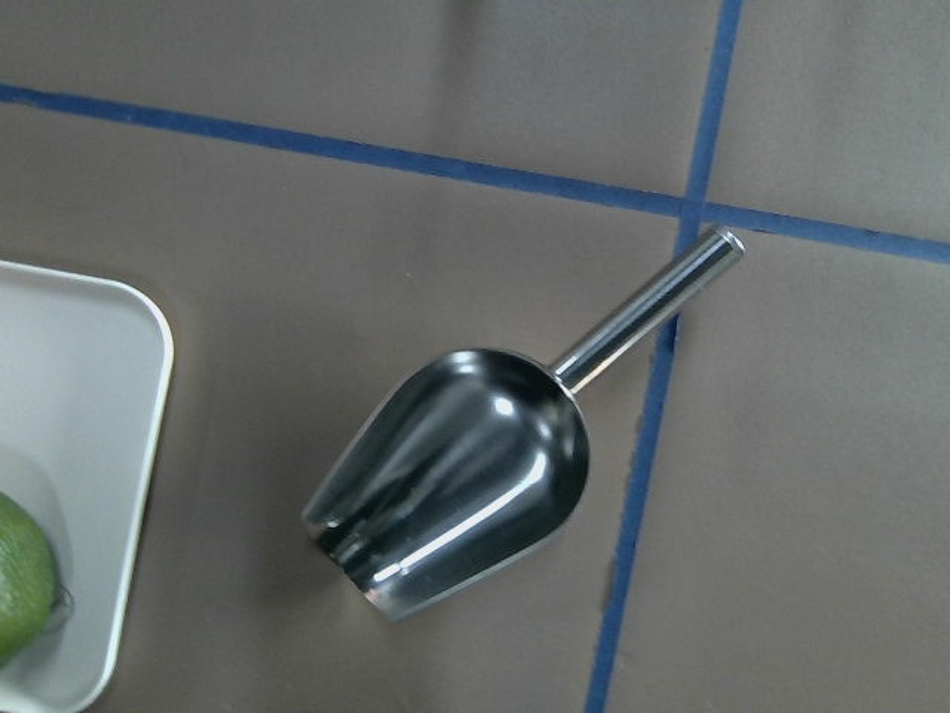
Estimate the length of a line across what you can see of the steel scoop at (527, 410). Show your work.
Real size ≈ 23.9 cm
Opposite edges: (348, 575), (725, 230)
Size in pixels = √((725 - 348)² + (575 - 230)²) = 511 px
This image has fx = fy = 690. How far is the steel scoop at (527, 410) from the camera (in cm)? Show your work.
Distance from the camera = focal length × real size / size in pixels = 690 × 23.9 / 511 = 32.3 cm
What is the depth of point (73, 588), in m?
0.349
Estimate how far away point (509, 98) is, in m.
0.345
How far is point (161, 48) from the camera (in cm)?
35.0
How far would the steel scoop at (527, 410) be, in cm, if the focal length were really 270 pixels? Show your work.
Distance from the camera = focal length × real size / size in pixels = 270 × 23.9 / 511 = 12.6 cm
